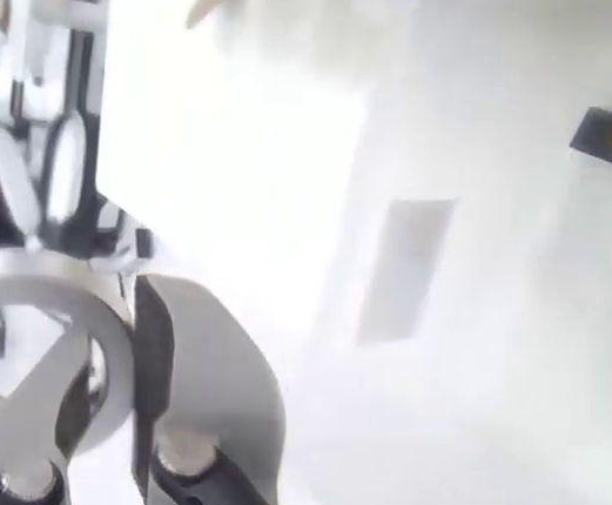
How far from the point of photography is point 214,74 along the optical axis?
52.4 cm

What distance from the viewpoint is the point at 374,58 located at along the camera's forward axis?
1.201ft

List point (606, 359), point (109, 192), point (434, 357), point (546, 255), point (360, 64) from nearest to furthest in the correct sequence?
point (606, 359) → point (546, 255) → point (434, 357) → point (360, 64) → point (109, 192)

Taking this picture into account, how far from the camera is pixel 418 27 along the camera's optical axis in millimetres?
209

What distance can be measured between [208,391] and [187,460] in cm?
1.7

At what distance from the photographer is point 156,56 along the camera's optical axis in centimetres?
63.1

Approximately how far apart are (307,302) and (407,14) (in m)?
0.232

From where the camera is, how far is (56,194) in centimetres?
227.3

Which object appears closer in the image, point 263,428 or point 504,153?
point 263,428

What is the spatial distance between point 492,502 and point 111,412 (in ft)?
0.733

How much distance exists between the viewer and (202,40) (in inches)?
21.42

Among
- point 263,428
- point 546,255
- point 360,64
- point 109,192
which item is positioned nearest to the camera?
point 263,428

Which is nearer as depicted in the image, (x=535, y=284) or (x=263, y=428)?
(x=263, y=428)

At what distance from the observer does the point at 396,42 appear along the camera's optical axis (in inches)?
8.39

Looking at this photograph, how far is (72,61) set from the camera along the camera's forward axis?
2.988 metres

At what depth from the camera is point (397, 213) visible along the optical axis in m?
0.233

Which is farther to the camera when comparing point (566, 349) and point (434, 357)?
point (434, 357)

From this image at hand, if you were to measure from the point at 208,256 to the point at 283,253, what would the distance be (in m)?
0.121

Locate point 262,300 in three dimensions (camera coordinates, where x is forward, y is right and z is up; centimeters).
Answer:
(45.3, -3.3, -3.6)

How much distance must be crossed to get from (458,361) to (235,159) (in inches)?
10.31

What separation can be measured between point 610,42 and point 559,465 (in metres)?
0.168

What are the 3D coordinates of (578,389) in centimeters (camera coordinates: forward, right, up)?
(26.2, 10.8, -5.6)

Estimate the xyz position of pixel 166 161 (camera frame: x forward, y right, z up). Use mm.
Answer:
(609, -146, 99)
